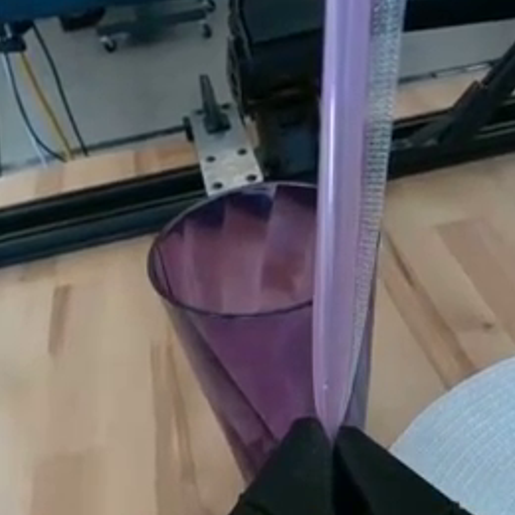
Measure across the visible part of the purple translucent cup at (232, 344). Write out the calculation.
True size: about 11.5 cm
Opposite edges: (232, 191), (232, 450)
Size in the image = 450 - 191 = 259 px
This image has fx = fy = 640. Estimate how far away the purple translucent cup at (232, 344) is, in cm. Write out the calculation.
Distance from the camera = focal length * true size / size in the image = 640 * 11.5 / 259 = 28.4 cm
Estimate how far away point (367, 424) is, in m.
0.37
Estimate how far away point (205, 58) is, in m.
3.38
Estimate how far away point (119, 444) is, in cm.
38.8
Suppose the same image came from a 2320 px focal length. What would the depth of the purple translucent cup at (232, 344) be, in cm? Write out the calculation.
Distance from the camera = focal length * true size / size in the image = 2320 * 11.5 / 259 = 103.0 cm
